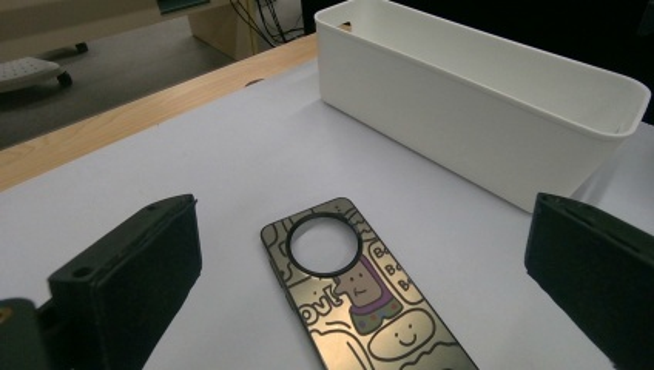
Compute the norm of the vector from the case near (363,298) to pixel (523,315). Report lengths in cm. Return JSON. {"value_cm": 10.9}
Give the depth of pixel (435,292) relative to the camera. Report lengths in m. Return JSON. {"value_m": 0.231}
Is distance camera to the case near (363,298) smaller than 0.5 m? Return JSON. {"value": true}
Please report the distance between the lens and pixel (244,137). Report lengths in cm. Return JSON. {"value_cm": 34.2}
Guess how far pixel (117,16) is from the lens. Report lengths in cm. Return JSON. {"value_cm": 116.9}
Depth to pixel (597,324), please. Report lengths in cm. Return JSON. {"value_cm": 6.4}
